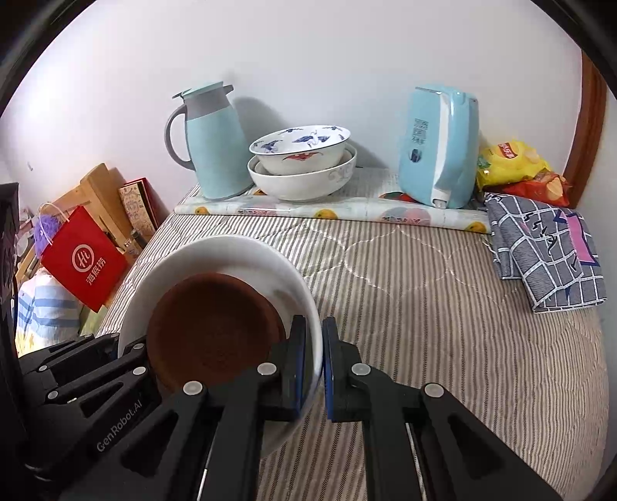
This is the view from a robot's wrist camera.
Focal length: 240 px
How much is the distance from point <186, 378> to point <373, 135>? Measure in centimetres. Format: JSON
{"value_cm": 50.7}
What's the straight distance from point <307, 253> over to point <273, 387>? Measure in centimetres. Format: JSON
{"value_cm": 27.0}
Let me know the depth of point <307, 253>. Measure in centimetres. Format: JSON
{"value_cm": 33.8}
Distance, point <390, 365> to point <420, 212>? Measure in centimetres. Format: JSON
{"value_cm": 22.7}
distance camera point <390, 365>
Measure in centimetres. Format: JSON
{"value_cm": 22.4}
From the camera, how far is point <273, 387>? Measure in centimetres. Format: JSON
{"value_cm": 7.4}
